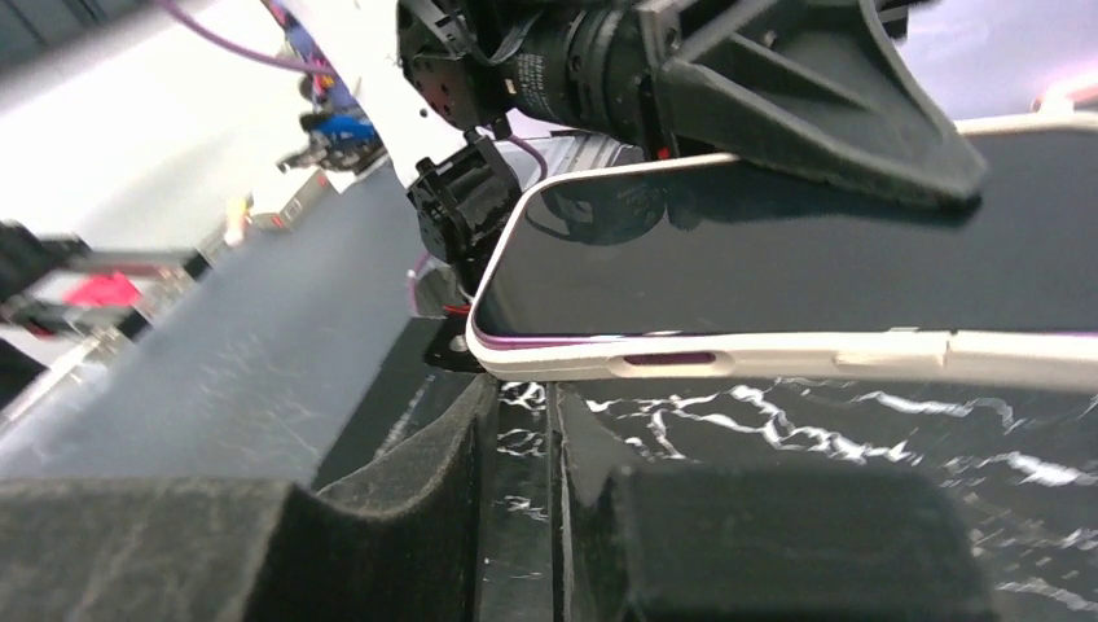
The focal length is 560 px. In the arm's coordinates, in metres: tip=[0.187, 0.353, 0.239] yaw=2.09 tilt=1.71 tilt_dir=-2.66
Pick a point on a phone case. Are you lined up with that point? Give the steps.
Phone case: at (1015, 359)
Where the gripper would land if it went straight down: (520, 383)
Gap right in the picture ≈ 0.095 m
Gap up in the picture ≈ -0.036 m (measured in the arm's xy plane; from this camera angle, the point appears above the landing spot)
Picture right, in the arm's axes = (cos(yaw), sin(yaw)) = (cos(2.09), sin(2.09)) = (-0.496, 0.868)
Picture up, in the arm's axes = (-sin(yaw), cos(yaw)) = (-0.868, -0.496)
Move = gap right × picture right + gap up × picture up = 0.095 × (-0.496, 0.868) + (-0.036) × (-0.868, -0.496) = (-0.016, 0.100) m
Goal = tip + move = (0.187, 0.353) + (-0.016, 0.100) = (0.171, 0.453) m
Length of the move = √((-0.016)² + 0.100²) = 0.101 m
Lined up (within 0.02 m)? 0.101 ≥ 0.02, so no
